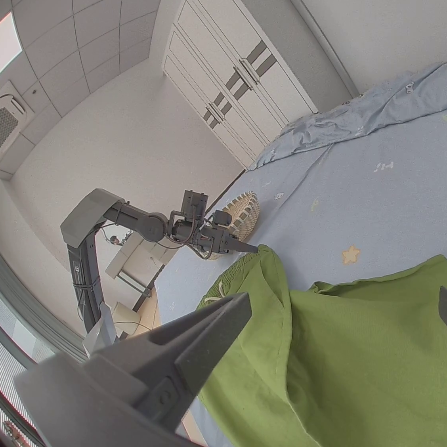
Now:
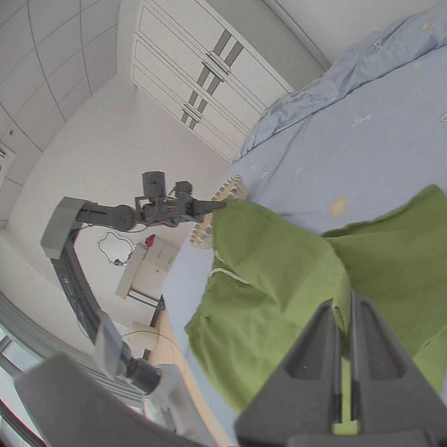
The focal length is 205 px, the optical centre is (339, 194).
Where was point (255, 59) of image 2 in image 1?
[286, 74]
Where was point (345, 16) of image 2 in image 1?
[378, 46]
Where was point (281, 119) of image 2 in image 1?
[303, 141]
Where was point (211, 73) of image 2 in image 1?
[240, 79]
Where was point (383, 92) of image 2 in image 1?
[408, 141]
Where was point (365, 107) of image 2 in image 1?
[388, 152]
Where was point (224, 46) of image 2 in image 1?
[257, 56]
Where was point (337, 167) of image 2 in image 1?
[354, 212]
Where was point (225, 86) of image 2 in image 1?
[252, 94]
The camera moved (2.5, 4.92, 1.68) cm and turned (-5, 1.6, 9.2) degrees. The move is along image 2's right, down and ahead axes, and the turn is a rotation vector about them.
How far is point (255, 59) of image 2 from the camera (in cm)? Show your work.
Same point in image 1: (286, 74)
Lens distortion: too large to triangulate
Estimated depth: about 118.1 cm
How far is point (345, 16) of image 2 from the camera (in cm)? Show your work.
Same point in image 1: (378, 46)
Lens distortion: too large to triangulate
Estimated depth: about 122.2 cm
